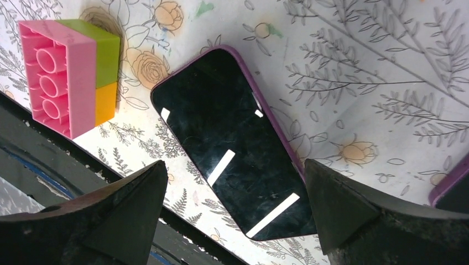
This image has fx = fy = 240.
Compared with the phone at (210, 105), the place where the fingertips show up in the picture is lower.
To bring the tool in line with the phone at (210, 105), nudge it left.
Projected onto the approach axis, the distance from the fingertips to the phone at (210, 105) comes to 3cm.
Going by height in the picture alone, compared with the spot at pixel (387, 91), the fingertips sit lower.
